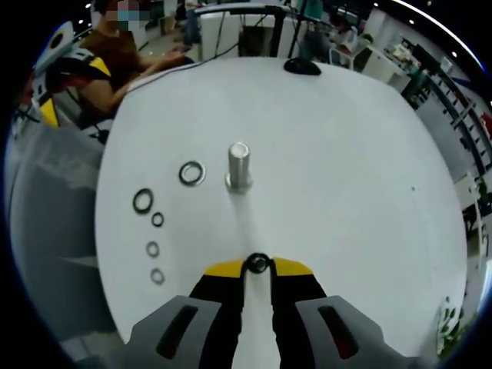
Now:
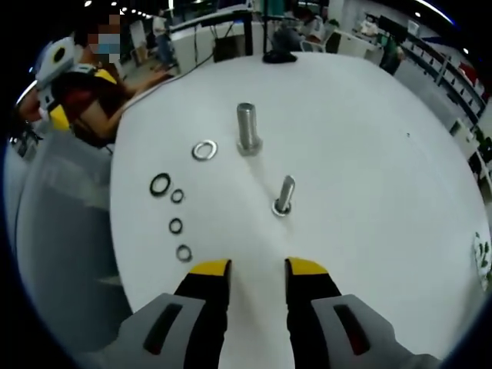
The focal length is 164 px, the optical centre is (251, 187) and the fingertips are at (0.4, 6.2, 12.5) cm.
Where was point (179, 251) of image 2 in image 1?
[153, 273]
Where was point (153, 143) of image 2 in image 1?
[144, 147]
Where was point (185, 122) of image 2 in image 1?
[181, 130]
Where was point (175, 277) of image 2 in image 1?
[149, 296]
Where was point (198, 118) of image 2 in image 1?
[195, 129]
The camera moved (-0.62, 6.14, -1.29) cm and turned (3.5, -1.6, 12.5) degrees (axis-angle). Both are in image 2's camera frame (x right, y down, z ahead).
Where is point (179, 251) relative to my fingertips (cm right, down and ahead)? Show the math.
In image 1: (153, 273)
Lens distortion: too large to triangulate
Depth ≈ 15.2 cm
Right of the camera ≈ -7.7 cm
Down from the camera ≈ 6.7 cm
Offset = (right, down, depth) - fingertips = (-7.7, 6.7, 15.2) - (0.4, 6.2, 12.5) = (-8.1, 0.5, 2.7) cm
Between the fingers? no
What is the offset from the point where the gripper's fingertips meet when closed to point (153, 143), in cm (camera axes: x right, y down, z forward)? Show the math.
In image 1: (144, 147)
Lens distortion: too large to triangulate
Depth ≈ 23.0 cm
Right of the camera ≈ -16.4 cm
Down from the camera ≈ -7.4 cm
Offset = (right, down, depth) - fingertips = (-16.4, -7.4, 23.0) - (0.4, 6.2, 12.5) = (-16.8, -13.6, 10.5) cm
Between the fingers? no
